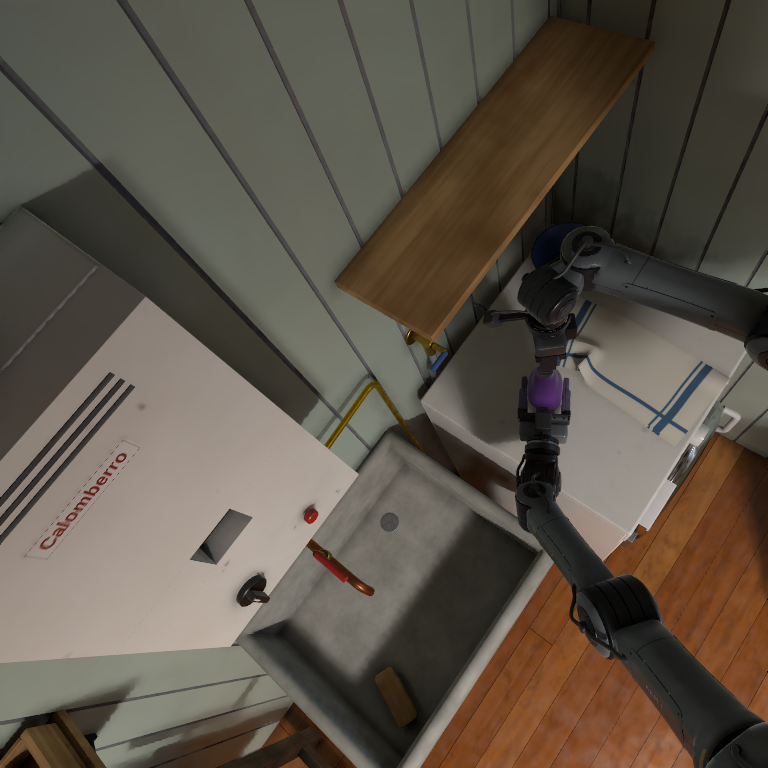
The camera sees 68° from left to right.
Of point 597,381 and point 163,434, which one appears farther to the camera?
point 597,381

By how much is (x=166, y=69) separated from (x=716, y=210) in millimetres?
1118

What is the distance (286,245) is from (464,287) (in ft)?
0.881

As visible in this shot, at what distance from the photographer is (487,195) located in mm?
904

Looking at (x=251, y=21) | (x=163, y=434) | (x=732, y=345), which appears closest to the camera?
(x=163, y=434)

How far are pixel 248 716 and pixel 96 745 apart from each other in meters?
0.705

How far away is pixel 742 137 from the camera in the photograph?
1.017 m

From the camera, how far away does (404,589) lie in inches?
55.02

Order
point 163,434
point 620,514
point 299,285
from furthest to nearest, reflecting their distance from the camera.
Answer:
point 620,514 → point 299,285 → point 163,434

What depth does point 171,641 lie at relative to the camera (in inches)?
27.60

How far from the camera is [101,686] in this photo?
98.3 cm

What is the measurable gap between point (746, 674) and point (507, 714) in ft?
2.407

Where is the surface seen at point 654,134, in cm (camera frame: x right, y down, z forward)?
(54.1, -49.9, 113.0)

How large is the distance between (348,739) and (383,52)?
123.6cm

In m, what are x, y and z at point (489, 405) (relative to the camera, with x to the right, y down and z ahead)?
(0.251, 0.051, 1.346)

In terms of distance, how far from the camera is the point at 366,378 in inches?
46.48

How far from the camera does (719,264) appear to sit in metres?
1.313

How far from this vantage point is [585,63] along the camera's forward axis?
958 mm

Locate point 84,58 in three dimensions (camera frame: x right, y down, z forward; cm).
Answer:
(-25.3, -27.5, 47.7)

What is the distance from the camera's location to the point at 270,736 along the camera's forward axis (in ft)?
6.478

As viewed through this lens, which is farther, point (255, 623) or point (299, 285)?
point (255, 623)

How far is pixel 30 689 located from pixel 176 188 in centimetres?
76.3
